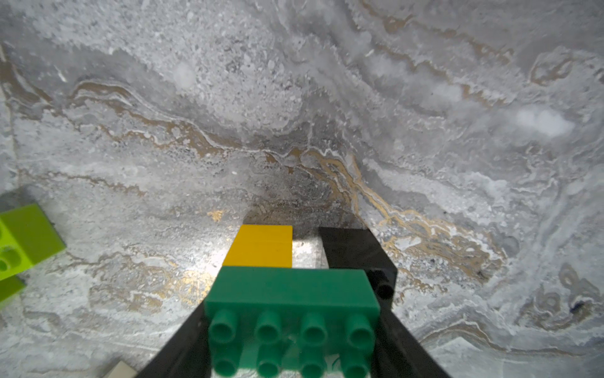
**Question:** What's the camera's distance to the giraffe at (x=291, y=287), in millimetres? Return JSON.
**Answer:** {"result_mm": 73}

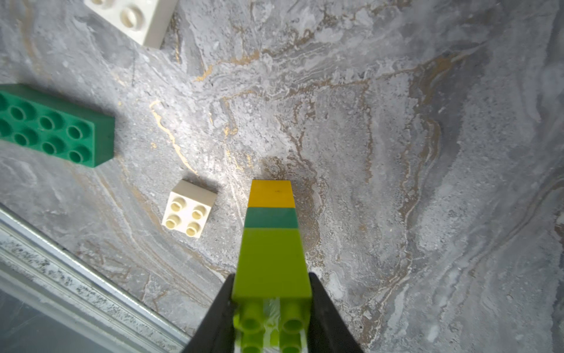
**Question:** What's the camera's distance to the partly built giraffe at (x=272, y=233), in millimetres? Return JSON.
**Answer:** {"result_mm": 101}

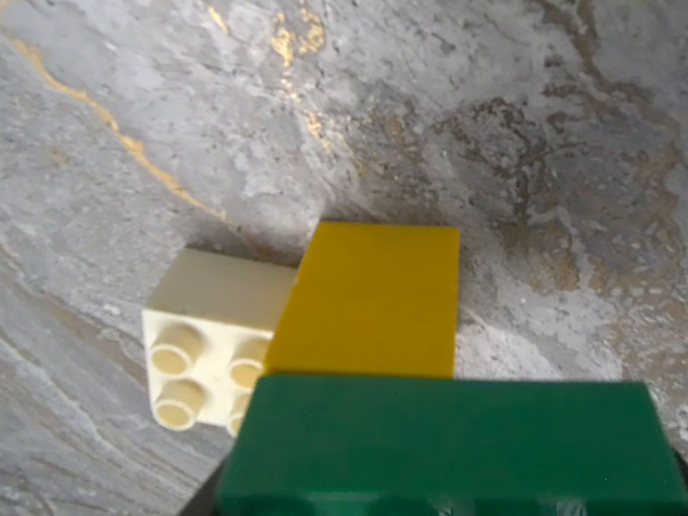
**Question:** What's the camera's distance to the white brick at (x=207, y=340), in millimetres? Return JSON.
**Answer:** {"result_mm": 128}

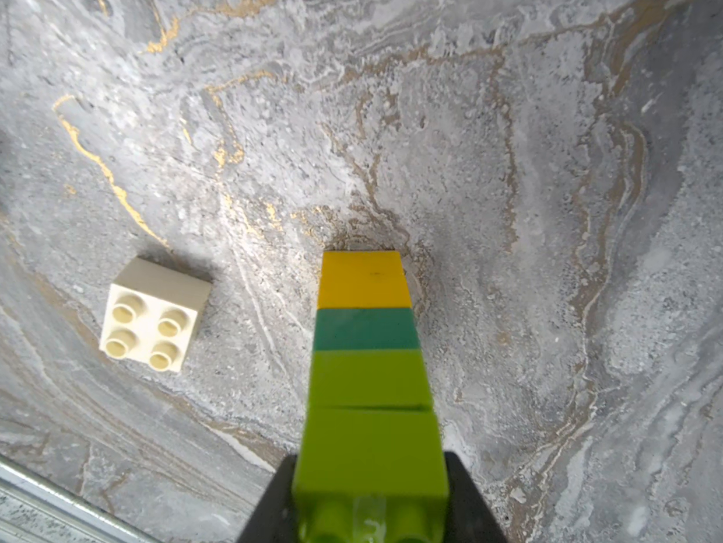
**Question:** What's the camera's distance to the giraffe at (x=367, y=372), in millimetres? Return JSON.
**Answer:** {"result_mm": 108}

